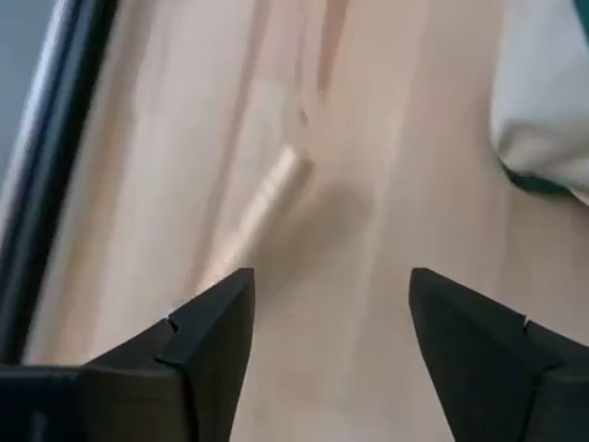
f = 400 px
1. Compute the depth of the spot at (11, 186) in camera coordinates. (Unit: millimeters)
226 millimeters, roughly.
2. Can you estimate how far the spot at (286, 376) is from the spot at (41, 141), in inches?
Around 7.5 inches.
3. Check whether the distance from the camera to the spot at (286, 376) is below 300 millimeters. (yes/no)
Yes
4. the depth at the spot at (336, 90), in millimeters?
Around 216 millimeters.
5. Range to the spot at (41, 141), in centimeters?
I'd say 22.6 centimeters.
